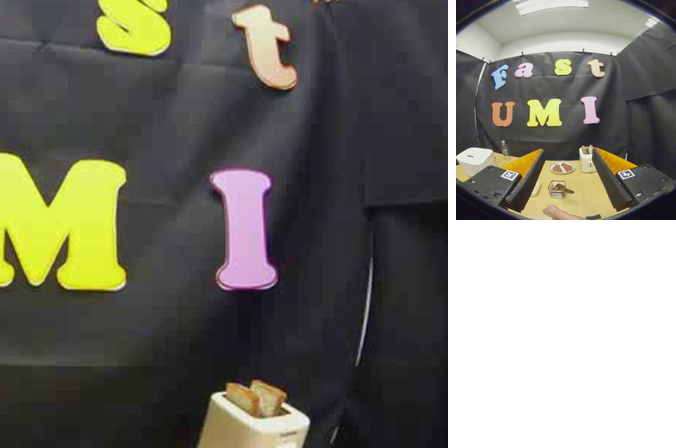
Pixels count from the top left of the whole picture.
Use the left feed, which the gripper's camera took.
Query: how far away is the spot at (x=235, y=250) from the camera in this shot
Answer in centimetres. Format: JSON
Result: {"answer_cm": 105.0}
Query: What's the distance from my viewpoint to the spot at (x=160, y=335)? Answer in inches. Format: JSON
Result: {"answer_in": 38.0}
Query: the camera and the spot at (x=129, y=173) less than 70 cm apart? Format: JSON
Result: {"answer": false}
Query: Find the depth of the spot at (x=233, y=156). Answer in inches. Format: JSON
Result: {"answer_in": 43.4}
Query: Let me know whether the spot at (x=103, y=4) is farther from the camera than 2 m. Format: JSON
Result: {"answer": false}
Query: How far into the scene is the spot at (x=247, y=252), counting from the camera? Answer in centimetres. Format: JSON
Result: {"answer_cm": 105.8}
